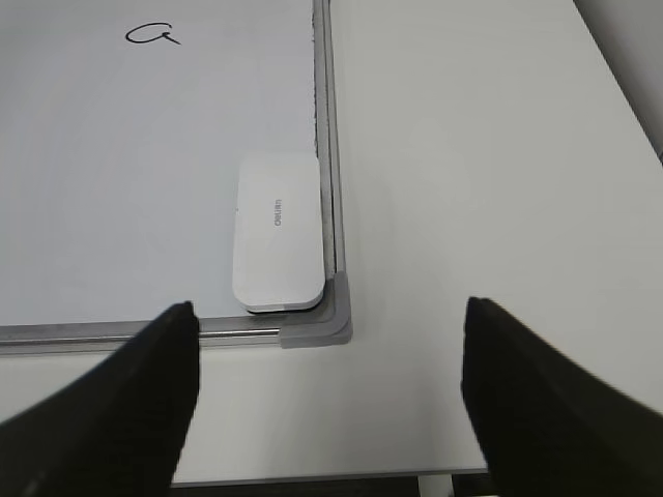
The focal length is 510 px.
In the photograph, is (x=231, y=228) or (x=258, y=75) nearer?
(x=231, y=228)

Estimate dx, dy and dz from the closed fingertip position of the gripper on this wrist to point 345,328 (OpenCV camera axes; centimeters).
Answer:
(0.9, 3.9, 20.8)

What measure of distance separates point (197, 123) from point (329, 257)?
0.615ft

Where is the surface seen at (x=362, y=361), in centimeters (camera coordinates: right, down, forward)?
(1.8, 8.5, 32.8)

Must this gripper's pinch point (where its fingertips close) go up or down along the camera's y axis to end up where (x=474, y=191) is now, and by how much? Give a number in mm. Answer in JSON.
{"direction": "up", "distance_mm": 56}

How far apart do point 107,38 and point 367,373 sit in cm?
43.8

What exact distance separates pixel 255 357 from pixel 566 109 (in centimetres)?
34.6

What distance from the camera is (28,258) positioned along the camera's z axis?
0.38m

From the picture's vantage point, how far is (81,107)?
1.543 feet

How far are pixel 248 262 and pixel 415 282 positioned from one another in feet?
0.39

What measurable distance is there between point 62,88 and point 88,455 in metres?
0.50

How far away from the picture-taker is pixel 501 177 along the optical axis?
41.5cm

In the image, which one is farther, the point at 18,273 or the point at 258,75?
the point at 258,75

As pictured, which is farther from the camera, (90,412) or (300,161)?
(300,161)

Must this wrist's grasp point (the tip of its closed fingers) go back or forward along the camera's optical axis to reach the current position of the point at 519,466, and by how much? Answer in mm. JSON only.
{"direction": "back", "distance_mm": 28}

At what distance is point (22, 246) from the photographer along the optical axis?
0.38 metres

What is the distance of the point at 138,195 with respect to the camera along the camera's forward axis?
40.8 centimetres

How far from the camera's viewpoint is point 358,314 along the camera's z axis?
1.140ft

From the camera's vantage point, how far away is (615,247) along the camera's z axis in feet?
1.22

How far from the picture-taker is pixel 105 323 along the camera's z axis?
13.44 inches

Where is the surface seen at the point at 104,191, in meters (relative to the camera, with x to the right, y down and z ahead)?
(-0.185, -0.031, 0.411)

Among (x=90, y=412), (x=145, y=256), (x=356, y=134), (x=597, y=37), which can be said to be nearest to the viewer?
(x=90, y=412)

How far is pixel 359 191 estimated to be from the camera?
1.343 ft

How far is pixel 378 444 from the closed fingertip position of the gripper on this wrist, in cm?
20.7

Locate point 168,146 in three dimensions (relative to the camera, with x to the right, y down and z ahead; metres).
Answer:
(-0.143, -0.072, 0.439)

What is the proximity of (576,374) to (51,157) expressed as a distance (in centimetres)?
45.3

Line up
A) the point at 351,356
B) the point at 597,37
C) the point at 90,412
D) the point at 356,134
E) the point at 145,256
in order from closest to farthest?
the point at 90,412 < the point at 351,356 < the point at 145,256 < the point at 356,134 < the point at 597,37
